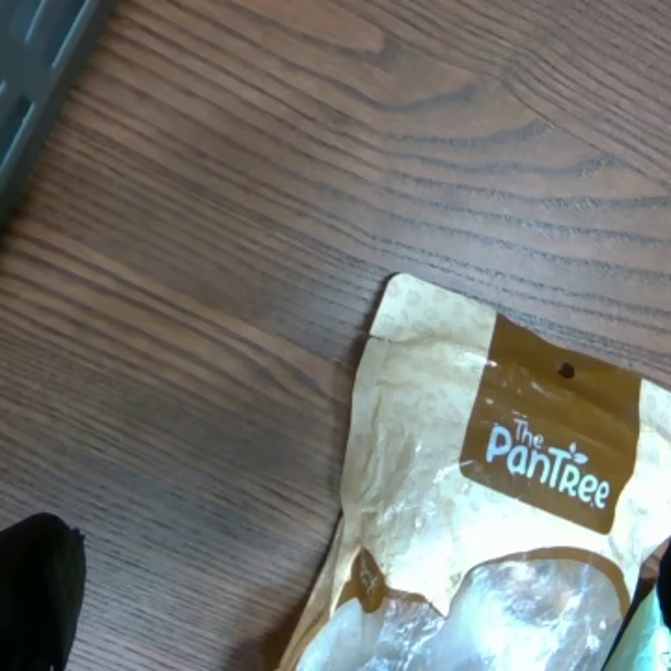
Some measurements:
Along the gripper's pointing direction, the tan Pantree pouch @ (530, 457) lies ahead of the fingertips by 4.1 inches.
With respect to the gripper tips, the lateral displacement of the tan Pantree pouch @ (530, 457) is 2.4 inches right.
